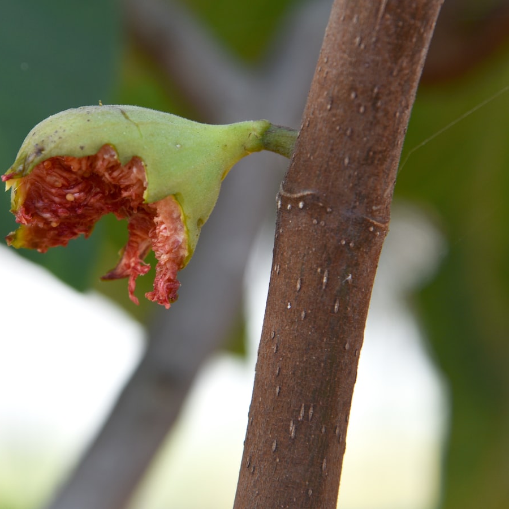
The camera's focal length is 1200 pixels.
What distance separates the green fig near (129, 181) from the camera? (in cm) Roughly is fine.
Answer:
about 24 centimeters
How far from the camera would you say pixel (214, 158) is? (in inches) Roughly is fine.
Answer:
about 9 inches
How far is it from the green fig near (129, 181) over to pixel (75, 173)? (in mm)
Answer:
about 12 millimeters
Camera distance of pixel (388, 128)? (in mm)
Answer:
about 216 millimeters
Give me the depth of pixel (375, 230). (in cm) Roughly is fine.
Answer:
about 22 centimeters
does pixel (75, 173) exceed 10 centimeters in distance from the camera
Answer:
yes
